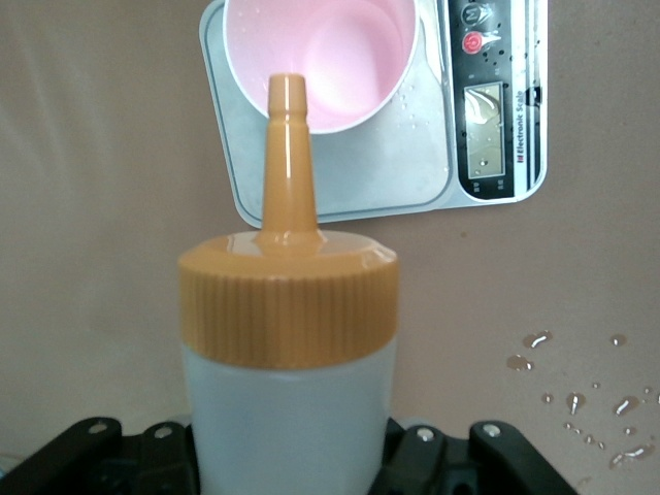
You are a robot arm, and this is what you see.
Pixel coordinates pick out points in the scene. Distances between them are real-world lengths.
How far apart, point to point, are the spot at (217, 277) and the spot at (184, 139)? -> About 25.5 cm
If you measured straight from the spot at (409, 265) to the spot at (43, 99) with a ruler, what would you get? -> About 32.2 cm
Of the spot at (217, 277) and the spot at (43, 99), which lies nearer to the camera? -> The spot at (217, 277)
